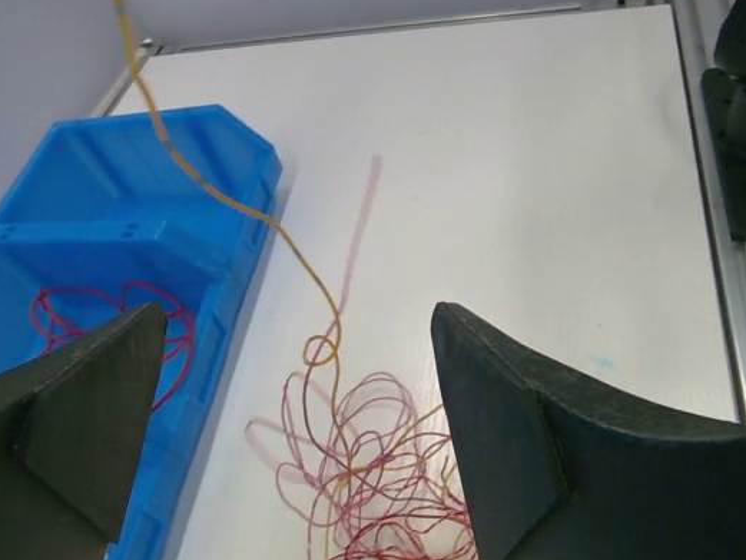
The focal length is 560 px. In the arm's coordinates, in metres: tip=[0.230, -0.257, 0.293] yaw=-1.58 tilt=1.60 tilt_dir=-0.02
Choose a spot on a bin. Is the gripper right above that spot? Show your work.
Bin: at (43, 244)
Where the gripper would land: (438, 556)
Error right in the picture: about -0.289 m
Error up in the picture: about 0.237 m
Picture right, in the arm's axes = (cos(yaw), sin(yaw)) = (cos(-1.58), sin(-1.58)) = (-0.009, -1.000)
Picture up, in the arm's axes = (-sin(yaw), cos(yaw)) = (1.000, -0.009)
Move = error right * picture right + error up * picture up = -0.289 * (-0.009, -1.000) + 0.237 * (1.000, -0.009) = (0.240, 0.287) m
Goal = tip + move = (0.230, -0.257) + (0.240, 0.287) = (0.470, 0.030) m
Length of the move = sqrt(0.240^2 + 0.287^2) = 0.374 m
Lined up (within 0.02 m)? 0.374 >= 0.02, so no
